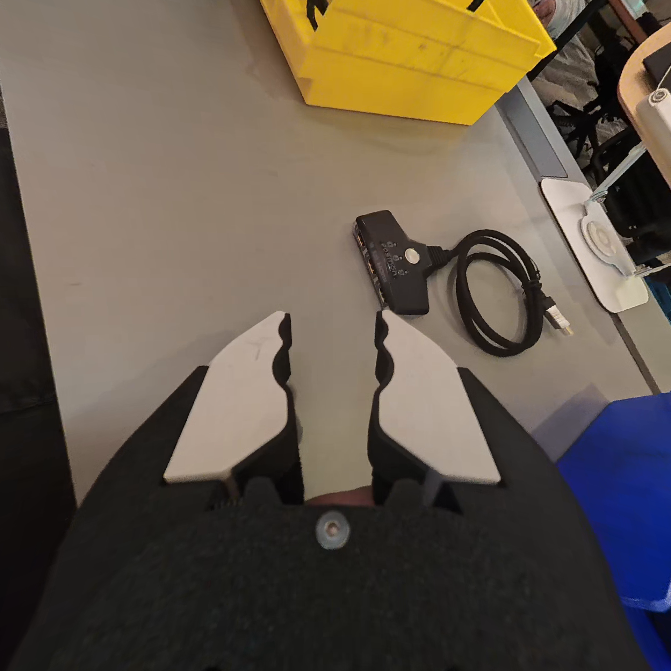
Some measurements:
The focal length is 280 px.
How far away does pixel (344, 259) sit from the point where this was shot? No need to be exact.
Depth: 24 cm.
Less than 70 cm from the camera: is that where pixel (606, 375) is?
yes
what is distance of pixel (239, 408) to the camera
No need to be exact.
8 cm from the camera.
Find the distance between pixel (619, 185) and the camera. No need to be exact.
130 cm.
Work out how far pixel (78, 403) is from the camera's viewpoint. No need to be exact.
Roughly 14 cm from the viewpoint.
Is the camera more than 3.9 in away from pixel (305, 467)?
yes
